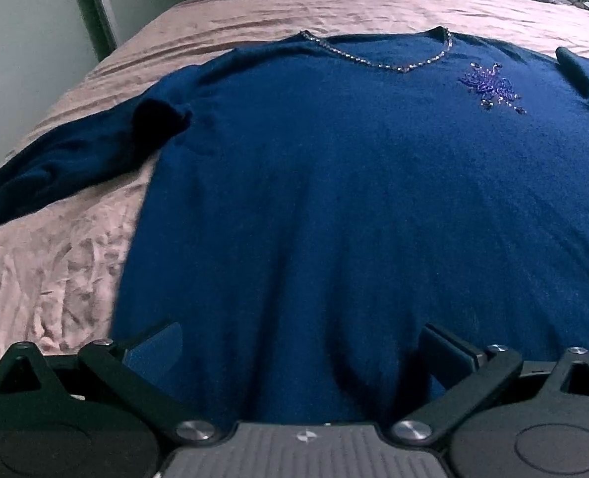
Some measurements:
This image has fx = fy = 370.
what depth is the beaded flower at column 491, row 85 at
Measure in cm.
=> 31 cm
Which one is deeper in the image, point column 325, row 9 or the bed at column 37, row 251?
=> Point column 325, row 9
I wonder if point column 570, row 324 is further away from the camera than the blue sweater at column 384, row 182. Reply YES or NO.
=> NO
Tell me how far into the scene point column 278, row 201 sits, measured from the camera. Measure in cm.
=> 22 cm
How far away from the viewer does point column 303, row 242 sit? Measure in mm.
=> 198 mm
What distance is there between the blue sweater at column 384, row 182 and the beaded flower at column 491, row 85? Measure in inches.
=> 8 in
